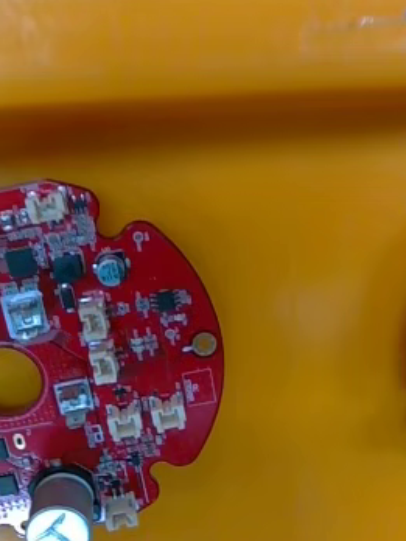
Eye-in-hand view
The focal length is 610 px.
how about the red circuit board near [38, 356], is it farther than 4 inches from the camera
yes
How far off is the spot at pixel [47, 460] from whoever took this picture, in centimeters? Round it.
15 centimeters
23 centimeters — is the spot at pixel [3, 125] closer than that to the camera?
yes
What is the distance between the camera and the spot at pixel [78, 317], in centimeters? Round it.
14 centimeters
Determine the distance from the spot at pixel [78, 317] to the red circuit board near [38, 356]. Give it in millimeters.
14 millimeters
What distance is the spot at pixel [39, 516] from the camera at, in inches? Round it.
5 inches
